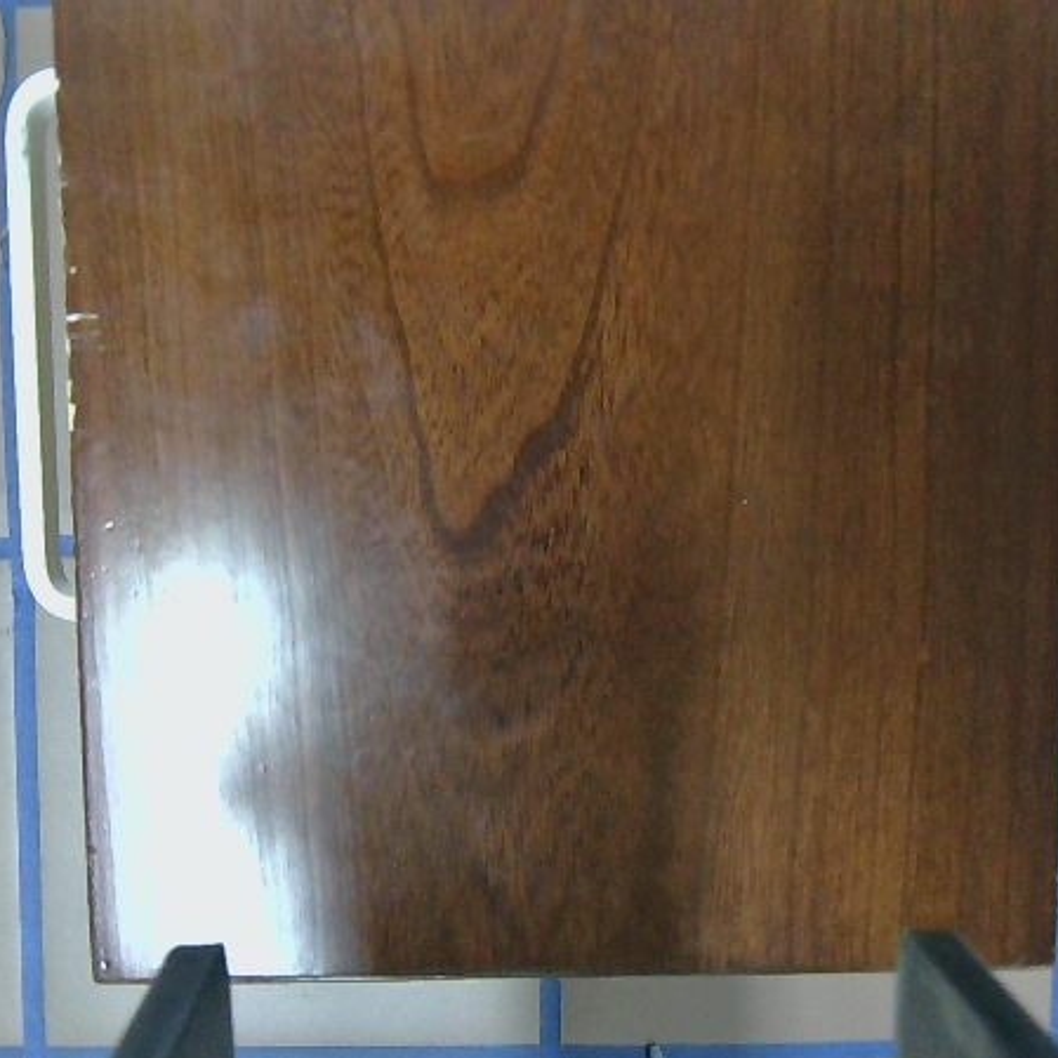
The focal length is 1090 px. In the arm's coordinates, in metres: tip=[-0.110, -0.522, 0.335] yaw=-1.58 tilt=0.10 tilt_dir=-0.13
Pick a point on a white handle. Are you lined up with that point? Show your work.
White handle: at (36, 540)
Spot straight below the gripper: (516, 781)
Offset right in the image ≈ -0.160 m
Offset up in the image ≈ 0.068 m
Image right, in the arm's axes = (cos(yaw), sin(yaw)) = (cos(-1.58), sin(-1.58)) = (-0.009, -1.000)
Image up, in the arm's axes = (-sin(yaw), cos(yaw)) = (1.000, -0.009)
Move = offset right × image right + offset up × image up = -0.160 × (-0.009, -1.000) + 0.068 × (1.000, -0.009) = (0.069, 0.159) m
New position = tip + move = (-0.110, -0.522) + (0.069, 0.159) = (-0.041, -0.363) m
Length of the move = √(0.069² + 0.159²) = 0.173 m
Lined up (within 0.02 m)? 0.173 ≥ 0.02, so no
